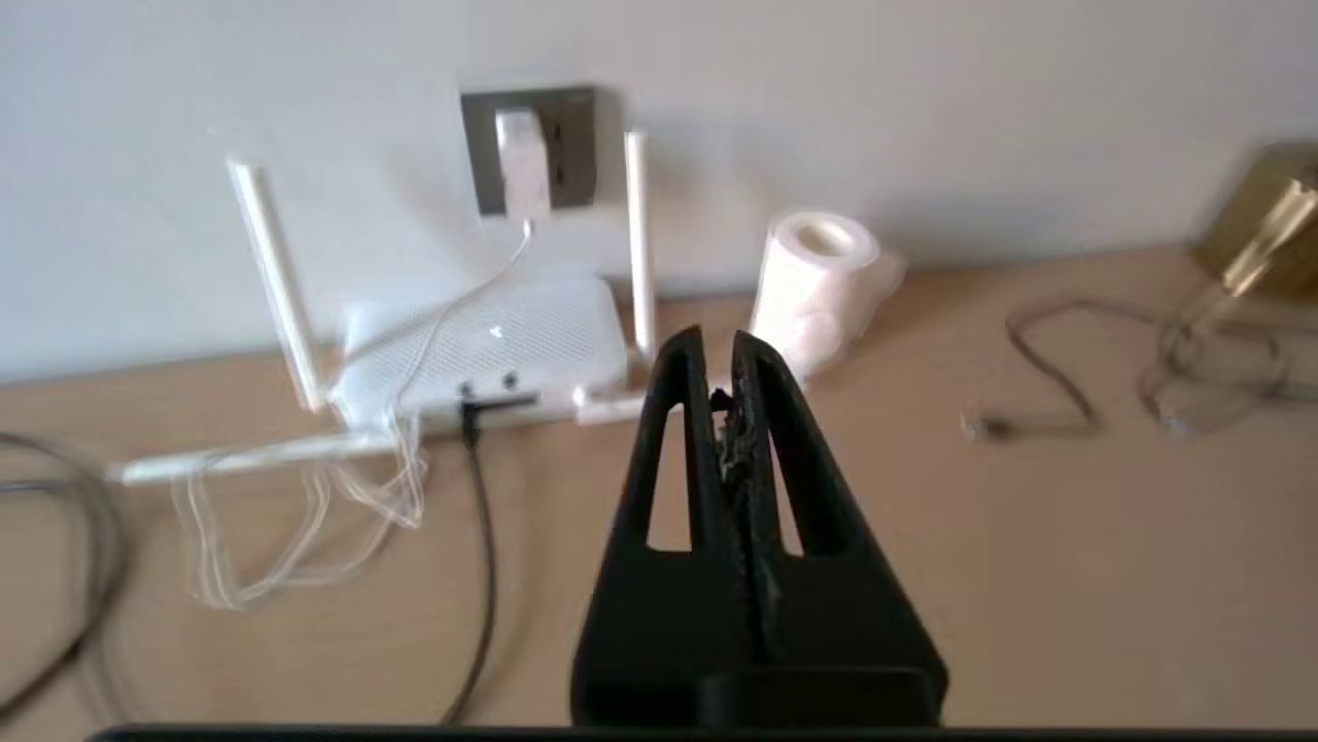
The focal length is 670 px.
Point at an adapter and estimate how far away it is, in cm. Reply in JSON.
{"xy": [523, 166], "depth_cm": 43.9}
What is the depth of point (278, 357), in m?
0.534
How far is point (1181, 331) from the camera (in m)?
0.582
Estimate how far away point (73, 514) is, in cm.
42.6
